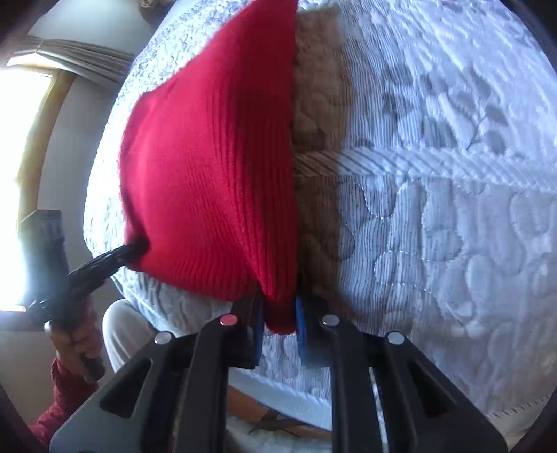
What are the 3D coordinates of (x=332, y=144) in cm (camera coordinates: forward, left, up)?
(11.8, -3.2, 5.1)

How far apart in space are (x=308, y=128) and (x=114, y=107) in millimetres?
767

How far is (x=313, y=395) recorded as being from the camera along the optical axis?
118mm

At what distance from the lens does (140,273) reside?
0.227 metres

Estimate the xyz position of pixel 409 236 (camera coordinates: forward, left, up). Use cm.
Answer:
(9.2, -6.5, -0.3)

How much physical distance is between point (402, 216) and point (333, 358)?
0.245 ft

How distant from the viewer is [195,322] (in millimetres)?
170

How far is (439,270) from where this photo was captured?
0.082m

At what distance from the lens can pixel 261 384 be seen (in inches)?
5.73

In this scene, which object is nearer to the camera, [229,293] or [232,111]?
[232,111]

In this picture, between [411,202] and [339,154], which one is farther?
[339,154]

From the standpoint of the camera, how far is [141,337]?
0.262 meters

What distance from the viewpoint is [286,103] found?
117mm

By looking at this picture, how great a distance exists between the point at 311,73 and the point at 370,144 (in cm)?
8.0

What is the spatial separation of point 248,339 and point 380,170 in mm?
103

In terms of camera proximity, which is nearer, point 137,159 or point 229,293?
point 229,293

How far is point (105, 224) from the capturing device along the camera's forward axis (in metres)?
0.320
